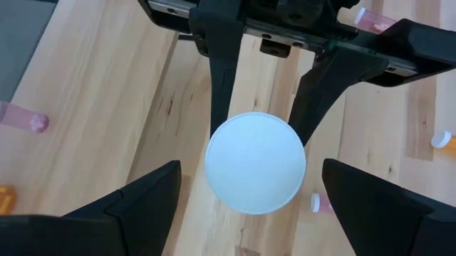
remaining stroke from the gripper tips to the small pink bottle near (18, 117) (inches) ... 5.7
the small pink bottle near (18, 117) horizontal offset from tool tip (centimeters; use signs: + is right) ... -24.5
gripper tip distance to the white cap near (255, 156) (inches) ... 0.7
